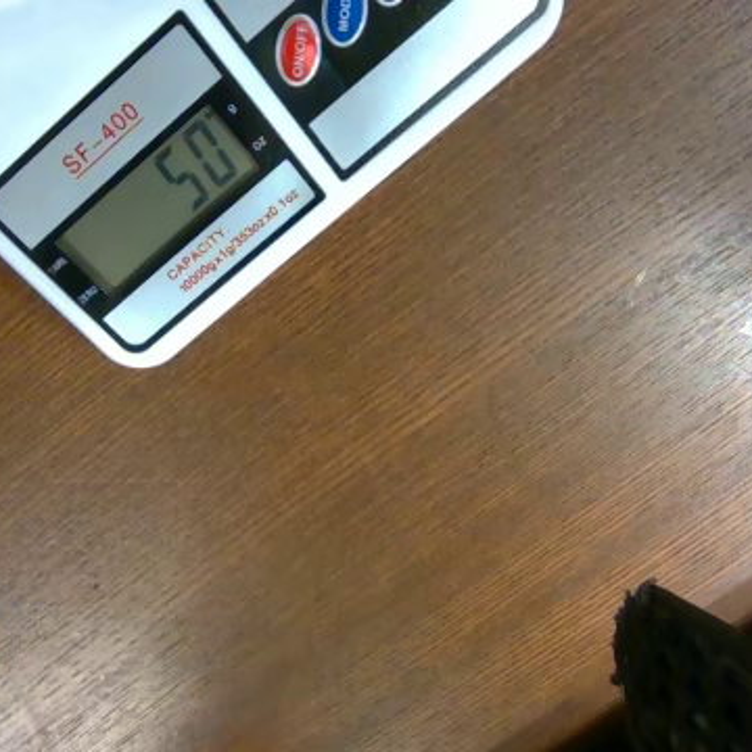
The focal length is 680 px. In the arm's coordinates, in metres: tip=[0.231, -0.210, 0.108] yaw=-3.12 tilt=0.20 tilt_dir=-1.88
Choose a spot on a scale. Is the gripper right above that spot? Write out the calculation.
Scale: at (147, 136)
Where the gripper would land: (285, 384)
Gap right in the picture ≈ -0.035 m
Gap up in the picture ≈ 0.070 m
Picture right, in the arm's axes = (cos(yaw), sin(yaw)) = (cos(-3.12), sin(-3.12)) = (-1.000, -0.022)
Picture up, in the arm's axes = (-sin(yaw), cos(yaw)) = (0.022, -1.000)
Move = gap right × picture right + gap up × picture up = -0.035 × (-1.000, -0.022) + 0.070 × (0.022, -1.000) = (0.037, -0.069) m
Target = tip + move = (0.231, -0.210) + (0.037, -0.069) = (0.268, -0.279) m
Length of the move = √(0.037² + (-0.069)²) = 0.078 m
Lined up (within 0.02 m)? 0.078 ≥ 0.02, so no
